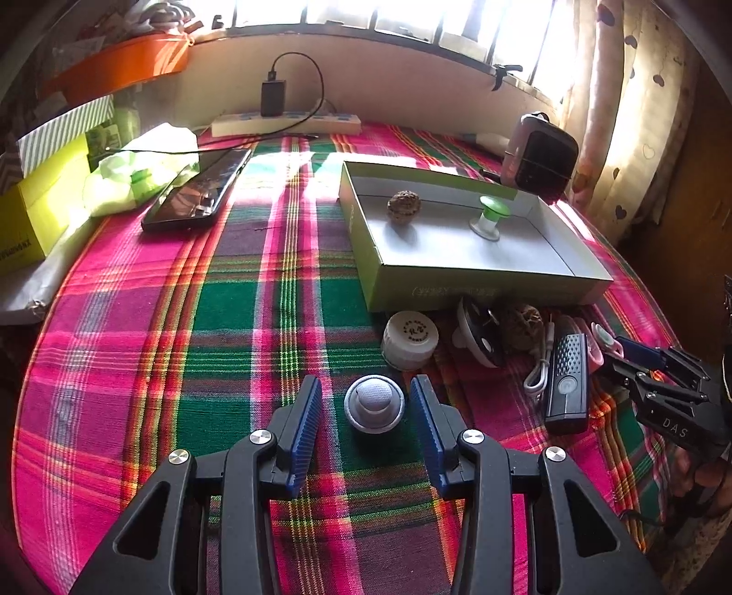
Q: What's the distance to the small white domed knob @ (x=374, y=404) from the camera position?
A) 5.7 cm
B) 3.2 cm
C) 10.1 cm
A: C) 10.1 cm
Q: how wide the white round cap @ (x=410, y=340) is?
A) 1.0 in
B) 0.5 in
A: A) 1.0 in
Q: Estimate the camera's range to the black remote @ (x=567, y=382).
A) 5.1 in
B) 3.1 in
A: A) 5.1 in
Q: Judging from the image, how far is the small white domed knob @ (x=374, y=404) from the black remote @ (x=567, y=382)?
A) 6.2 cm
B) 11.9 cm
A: B) 11.9 cm
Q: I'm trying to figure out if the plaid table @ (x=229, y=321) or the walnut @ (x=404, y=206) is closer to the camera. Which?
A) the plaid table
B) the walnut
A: A) the plaid table
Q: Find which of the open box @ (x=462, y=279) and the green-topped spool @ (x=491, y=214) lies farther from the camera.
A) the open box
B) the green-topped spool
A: B) the green-topped spool
